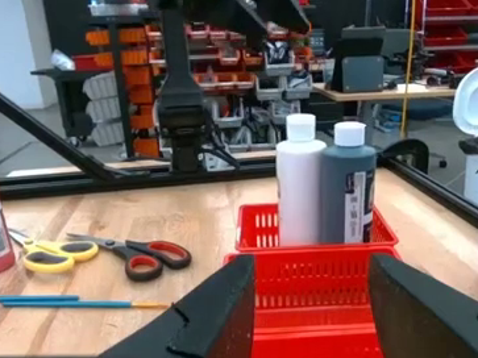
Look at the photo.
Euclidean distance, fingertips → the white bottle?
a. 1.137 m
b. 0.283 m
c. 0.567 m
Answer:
b
